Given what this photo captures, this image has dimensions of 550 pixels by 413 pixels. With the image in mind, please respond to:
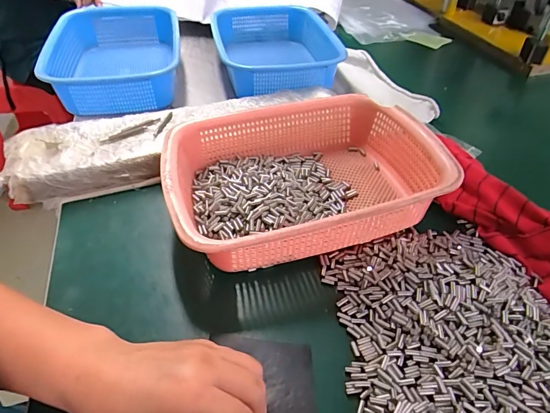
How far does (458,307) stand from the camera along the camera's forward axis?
0.348 metres

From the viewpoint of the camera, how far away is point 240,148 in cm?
50.6

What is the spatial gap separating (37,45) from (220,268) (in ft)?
3.580

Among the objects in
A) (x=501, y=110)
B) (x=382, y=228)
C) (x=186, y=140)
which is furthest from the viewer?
(x=501, y=110)

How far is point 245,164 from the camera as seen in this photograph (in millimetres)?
497

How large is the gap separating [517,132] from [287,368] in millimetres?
614

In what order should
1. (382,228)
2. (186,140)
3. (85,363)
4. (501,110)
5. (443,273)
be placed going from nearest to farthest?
(85,363) < (443,273) < (382,228) < (186,140) < (501,110)

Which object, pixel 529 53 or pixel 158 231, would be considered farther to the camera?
pixel 529 53

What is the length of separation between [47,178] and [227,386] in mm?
333

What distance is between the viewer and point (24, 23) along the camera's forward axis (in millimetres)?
1065

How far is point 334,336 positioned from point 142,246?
0.223m

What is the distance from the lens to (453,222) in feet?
1.499

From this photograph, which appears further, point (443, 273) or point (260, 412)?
point (443, 273)

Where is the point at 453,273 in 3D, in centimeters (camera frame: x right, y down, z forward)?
(17.3, 6.4, 37.1)

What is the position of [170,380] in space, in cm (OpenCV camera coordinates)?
(-6.6, 10.9, 24.1)

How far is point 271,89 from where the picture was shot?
0.622 meters

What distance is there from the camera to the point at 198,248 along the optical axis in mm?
327

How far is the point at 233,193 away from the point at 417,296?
21.6 centimetres

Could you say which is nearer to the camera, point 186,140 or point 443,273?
point 443,273

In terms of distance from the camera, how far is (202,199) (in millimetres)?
436

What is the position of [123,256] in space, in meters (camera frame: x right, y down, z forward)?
(-0.162, 0.053, 0.410)

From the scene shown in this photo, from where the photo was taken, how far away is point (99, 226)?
1.433 ft

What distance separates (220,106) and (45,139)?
23.3 cm
